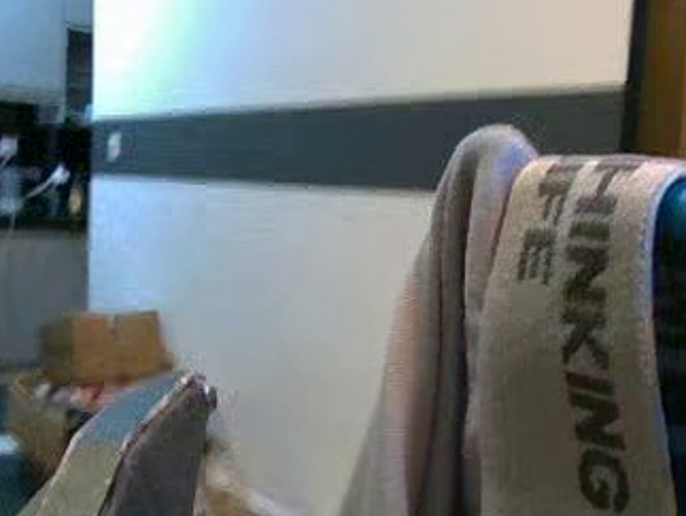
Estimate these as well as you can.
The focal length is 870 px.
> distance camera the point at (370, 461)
Looking through the camera, the point at (370, 461) is about 13.5 centimeters away.
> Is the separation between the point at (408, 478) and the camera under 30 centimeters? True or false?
True
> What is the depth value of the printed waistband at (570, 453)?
From the viewpoint of this photo, the printed waistband at (570, 453) is 9.8 centimeters away.
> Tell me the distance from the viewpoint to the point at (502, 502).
The camera sees the point at (502, 502) at a depth of 10.3 centimeters.
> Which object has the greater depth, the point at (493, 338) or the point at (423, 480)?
Of the point at (493, 338) and the point at (423, 480), the one with the larger depth is the point at (423, 480).
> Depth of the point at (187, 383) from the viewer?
Seen from the camera, the point at (187, 383) lies at a depth of 10.7 centimeters.
